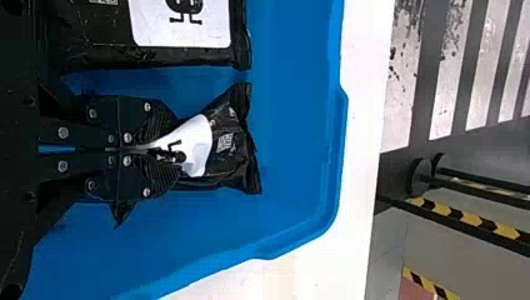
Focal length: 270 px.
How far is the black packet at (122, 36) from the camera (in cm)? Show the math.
Physical size ~ 12.0 cm
Endpoints: (48, 36), (248, 36)
Size in pixels = 248 - 48 = 200 px
Distance from the camera = focal length * physical size / size in pixels = 270 * 12.0 / 200 = 16.2 cm
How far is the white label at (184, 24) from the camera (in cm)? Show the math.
Physical size ~ 6.3 cm
Endpoints: (131, 24), (229, 24)
Size in pixels = 229 - 131 = 98 px
Distance from the camera = focal length * physical size / size in pixels = 270 * 6.3 / 98 = 17.4 cm
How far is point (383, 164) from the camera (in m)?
1.84
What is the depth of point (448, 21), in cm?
196.8
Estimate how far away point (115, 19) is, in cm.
14.9
